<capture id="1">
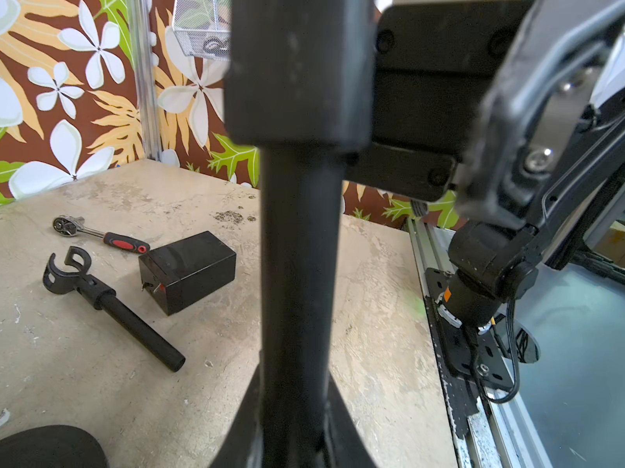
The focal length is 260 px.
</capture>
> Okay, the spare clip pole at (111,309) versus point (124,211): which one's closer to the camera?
the spare clip pole at (111,309)
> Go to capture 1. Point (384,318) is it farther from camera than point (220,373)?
yes
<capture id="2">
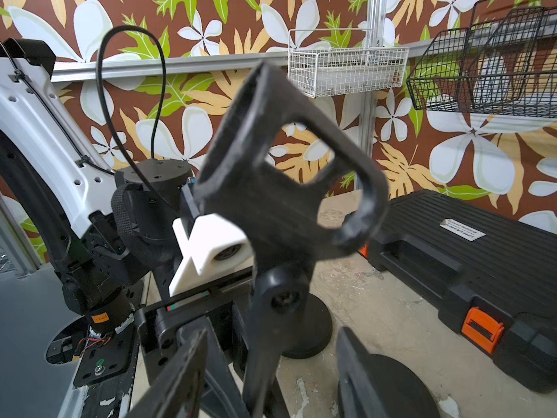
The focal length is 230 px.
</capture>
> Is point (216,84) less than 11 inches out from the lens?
no
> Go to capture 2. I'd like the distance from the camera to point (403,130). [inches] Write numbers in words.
twenty-eight inches
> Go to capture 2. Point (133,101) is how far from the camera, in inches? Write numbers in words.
twenty-two inches
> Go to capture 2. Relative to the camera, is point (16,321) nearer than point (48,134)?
no
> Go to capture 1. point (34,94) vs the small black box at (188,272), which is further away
point (34,94)
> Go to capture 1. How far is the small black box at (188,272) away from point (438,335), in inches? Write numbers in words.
fourteen inches
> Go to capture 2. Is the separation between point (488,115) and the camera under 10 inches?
no
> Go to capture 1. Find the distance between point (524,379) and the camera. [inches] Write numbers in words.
fourteen inches
